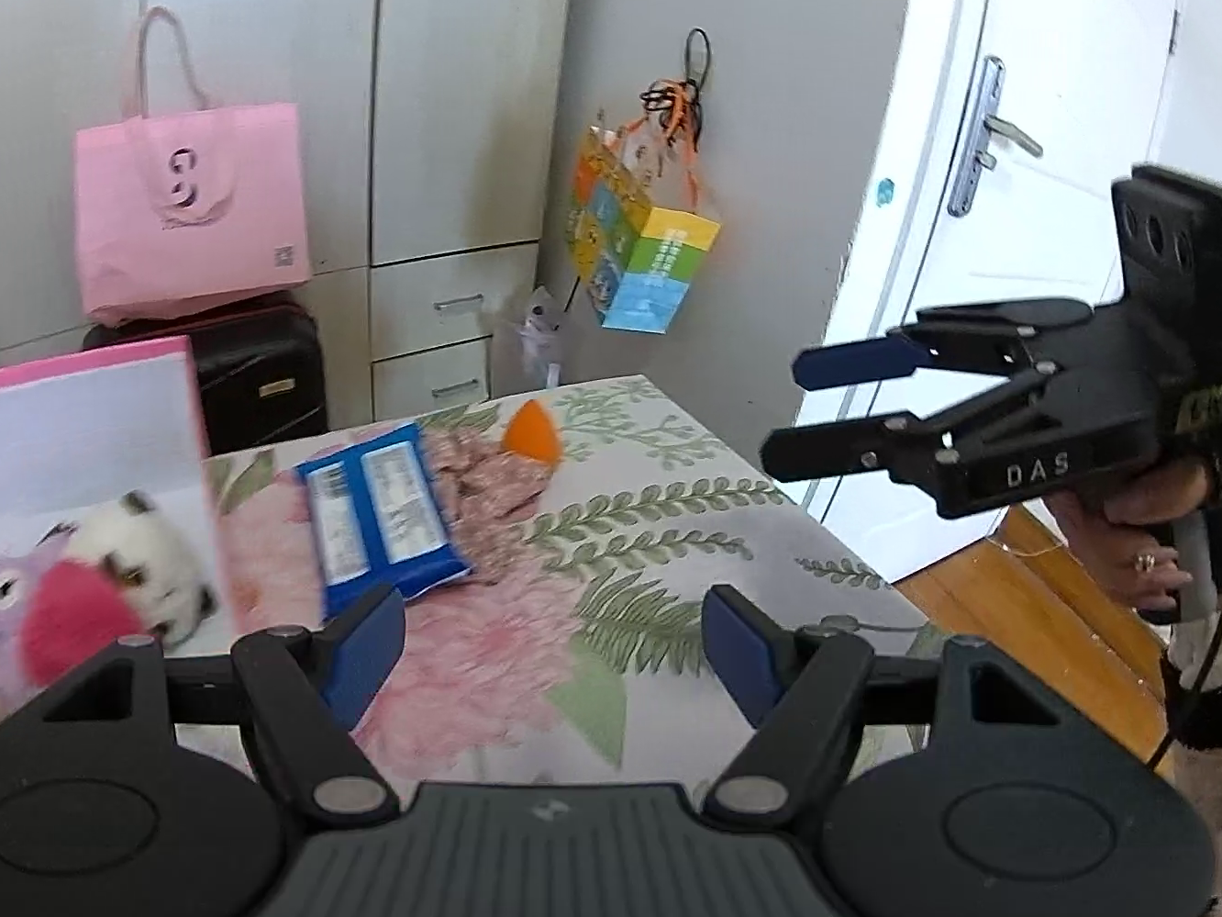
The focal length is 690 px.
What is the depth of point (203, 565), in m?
0.347
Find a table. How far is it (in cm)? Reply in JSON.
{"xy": [631, 551], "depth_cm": 41.4}
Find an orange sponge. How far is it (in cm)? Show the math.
Position in the image: (535, 431)
Edges: (509, 422), (562, 443)
Size in pixels = √((562 − 509)² + (443 − 422)²) = 57 px
Physical size ≈ 3.7 cm
Distance from the camera = focal length × physical size ÷ size in pixels = 690 × 3.7 ÷ 57 = 44.8 cm
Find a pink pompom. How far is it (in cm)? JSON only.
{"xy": [72, 615], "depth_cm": 22.2}
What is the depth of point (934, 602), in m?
1.302
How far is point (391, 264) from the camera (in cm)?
112.6
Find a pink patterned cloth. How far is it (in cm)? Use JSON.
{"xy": [489, 477], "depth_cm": 42.0}
